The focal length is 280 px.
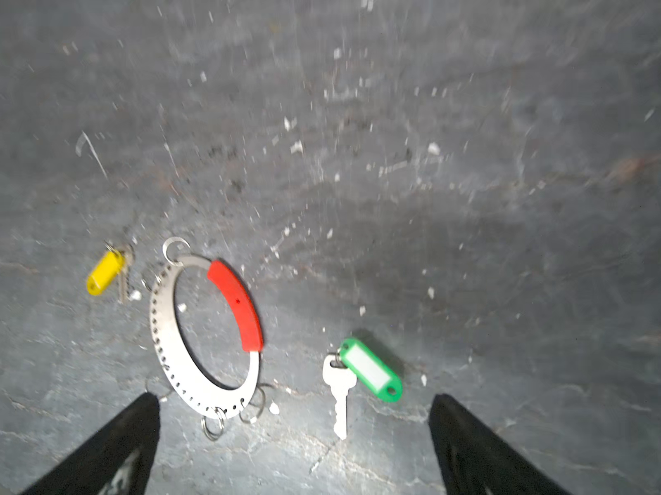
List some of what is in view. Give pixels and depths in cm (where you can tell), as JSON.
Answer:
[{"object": "floor", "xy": [519, 215], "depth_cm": 21.5}, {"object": "yellow-tagged key", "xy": [103, 272], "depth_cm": 24.4}, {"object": "keyring", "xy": [166, 338]}, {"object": "green-tagged key", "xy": [368, 370], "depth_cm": 19.6}]

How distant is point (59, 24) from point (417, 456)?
1.951 ft

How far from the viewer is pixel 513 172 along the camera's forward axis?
0.221 metres

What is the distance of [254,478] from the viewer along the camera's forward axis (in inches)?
7.96

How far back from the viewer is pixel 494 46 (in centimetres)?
24.0

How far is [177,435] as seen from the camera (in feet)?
0.701

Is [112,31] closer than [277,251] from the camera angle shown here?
No

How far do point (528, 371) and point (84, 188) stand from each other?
1.383ft

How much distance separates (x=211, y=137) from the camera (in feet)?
0.852

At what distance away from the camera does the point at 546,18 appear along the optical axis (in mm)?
239

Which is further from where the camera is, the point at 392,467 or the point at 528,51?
the point at 528,51

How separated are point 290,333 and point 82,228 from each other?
0.246 m

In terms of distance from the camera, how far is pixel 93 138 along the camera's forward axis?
0.281 metres

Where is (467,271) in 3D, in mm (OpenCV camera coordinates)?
(96, 16, 212)

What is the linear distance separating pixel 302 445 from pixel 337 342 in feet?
0.242

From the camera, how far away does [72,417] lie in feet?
0.744

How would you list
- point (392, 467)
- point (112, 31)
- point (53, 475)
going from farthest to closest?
point (112, 31)
point (392, 467)
point (53, 475)

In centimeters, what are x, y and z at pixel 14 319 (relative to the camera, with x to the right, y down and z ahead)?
(-33.4, 7.1, 25.4)
